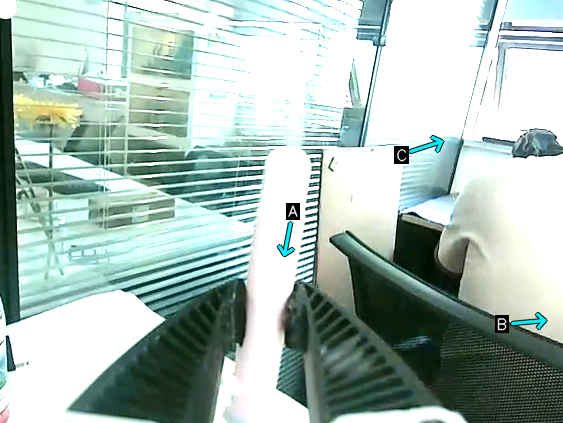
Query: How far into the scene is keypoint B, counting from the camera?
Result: Around 67.7 cm.
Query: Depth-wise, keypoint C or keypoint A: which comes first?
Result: The nearer one is keypoint A.
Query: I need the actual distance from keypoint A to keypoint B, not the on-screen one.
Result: It comes to 68.9 cm.
